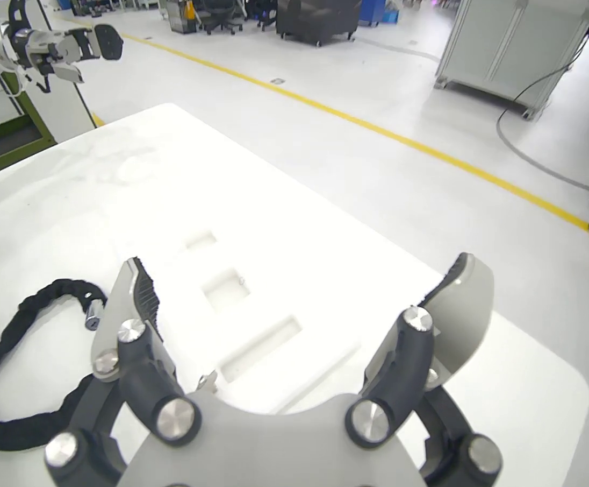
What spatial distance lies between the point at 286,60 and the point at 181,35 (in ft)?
6.304

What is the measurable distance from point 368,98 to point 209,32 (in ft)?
9.232

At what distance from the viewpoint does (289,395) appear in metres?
0.241

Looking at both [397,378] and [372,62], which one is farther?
[372,62]

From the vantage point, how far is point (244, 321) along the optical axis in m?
0.290

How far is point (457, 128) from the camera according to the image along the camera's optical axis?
201.6 cm

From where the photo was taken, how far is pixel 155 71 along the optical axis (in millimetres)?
2543

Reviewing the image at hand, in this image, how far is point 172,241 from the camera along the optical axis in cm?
35.3

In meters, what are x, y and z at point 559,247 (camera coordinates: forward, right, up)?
(1.252, 1.358, -0.023)

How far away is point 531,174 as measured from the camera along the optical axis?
5.467 feet

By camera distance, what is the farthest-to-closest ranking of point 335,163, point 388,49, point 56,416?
point 388,49
point 335,163
point 56,416

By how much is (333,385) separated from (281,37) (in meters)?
4.418

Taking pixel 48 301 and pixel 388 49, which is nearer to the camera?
pixel 48 301

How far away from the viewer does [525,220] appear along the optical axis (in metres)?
1.369

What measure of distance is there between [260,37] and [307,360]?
4.465 meters

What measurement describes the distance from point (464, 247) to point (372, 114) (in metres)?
1.403

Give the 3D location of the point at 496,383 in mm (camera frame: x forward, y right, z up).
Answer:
(281, 231, -160)

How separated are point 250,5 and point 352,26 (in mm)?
1742

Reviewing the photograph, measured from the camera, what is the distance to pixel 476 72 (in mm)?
2289

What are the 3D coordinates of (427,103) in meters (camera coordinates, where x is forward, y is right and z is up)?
(2.290, 1.208, 1.276)

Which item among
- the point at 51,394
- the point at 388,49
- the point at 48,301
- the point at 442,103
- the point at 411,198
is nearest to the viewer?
the point at 51,394

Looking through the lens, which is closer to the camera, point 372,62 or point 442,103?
point 442,103

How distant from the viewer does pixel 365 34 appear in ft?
12.571
